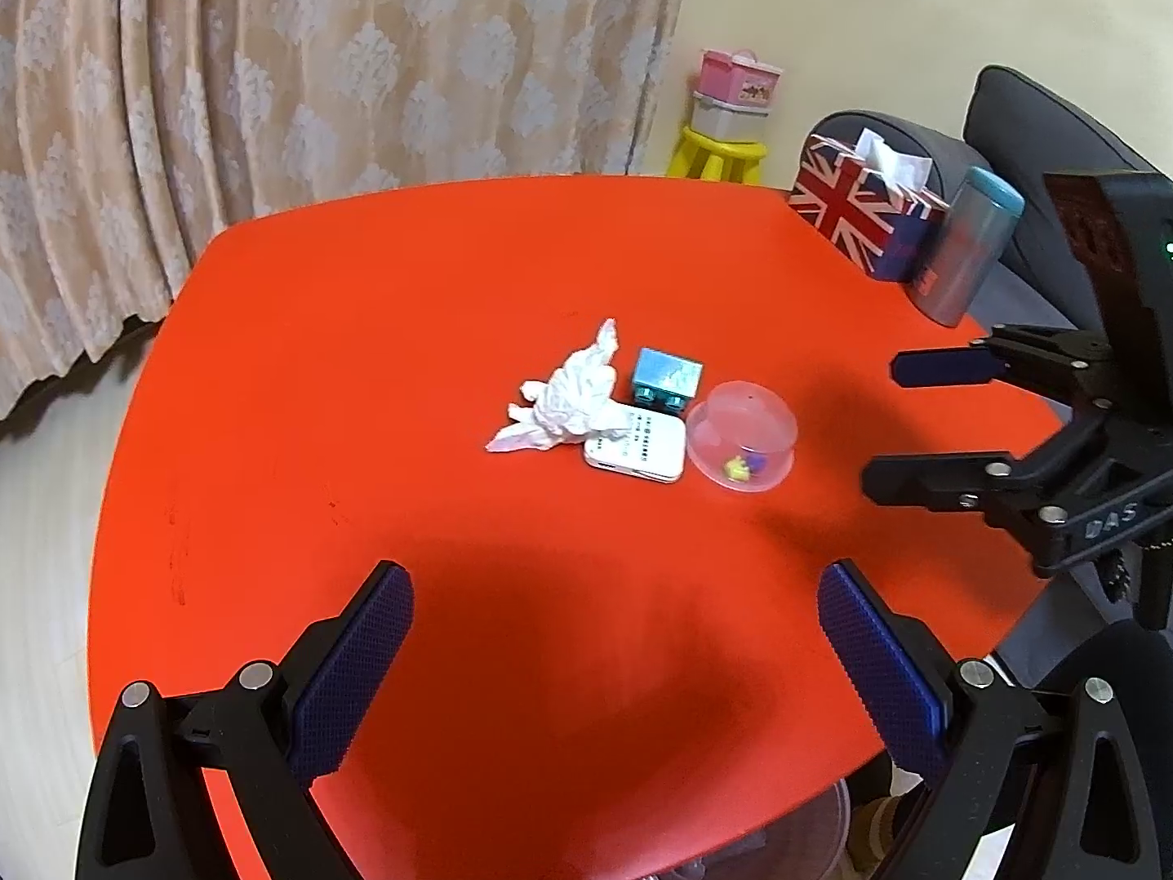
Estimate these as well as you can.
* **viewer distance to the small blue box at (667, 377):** 9.6 in
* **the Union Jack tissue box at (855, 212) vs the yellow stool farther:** the yellow stool
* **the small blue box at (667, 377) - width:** 1.3 in
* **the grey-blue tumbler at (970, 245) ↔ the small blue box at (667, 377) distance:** 13.8 in
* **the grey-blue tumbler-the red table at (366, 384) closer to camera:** the red table
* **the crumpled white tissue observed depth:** 8.6 in
